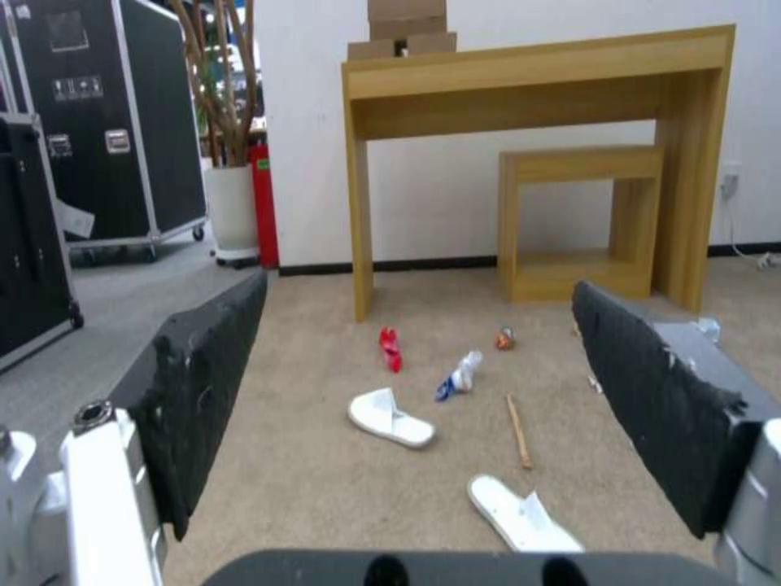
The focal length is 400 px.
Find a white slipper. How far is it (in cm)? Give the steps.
Location: (521, 522)
Edges: (502, 536), (540, 503)
Apparent size = √((540 − 502)² + (536 − 503)²) = 50 px
Real size ≈ 9.4 cm
Distance = focal length × real size ÷ apparent size = 400 × 9.4 ÷ 50 = 75.2 cm
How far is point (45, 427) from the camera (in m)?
1.222
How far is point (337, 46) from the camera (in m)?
2.063
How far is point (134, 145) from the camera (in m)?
2.581
